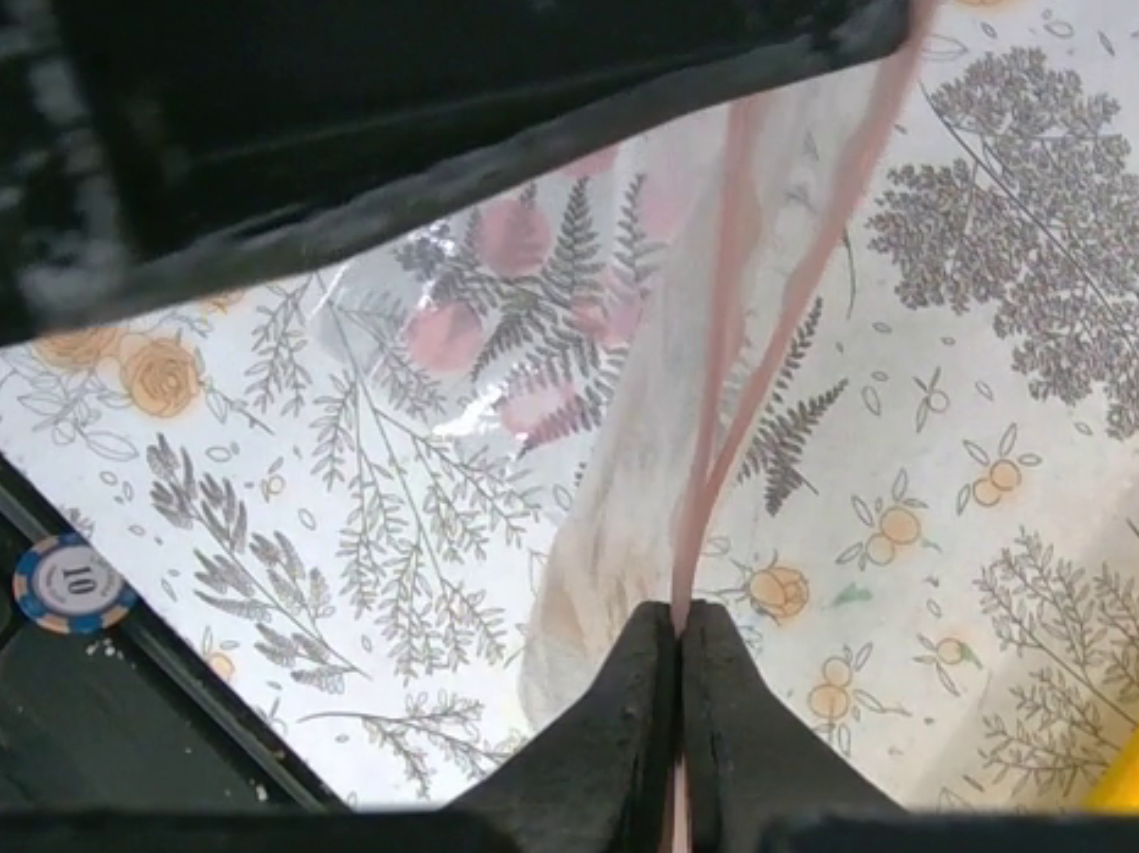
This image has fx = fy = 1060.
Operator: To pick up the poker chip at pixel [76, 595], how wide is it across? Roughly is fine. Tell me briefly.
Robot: Maybe 4 cm.
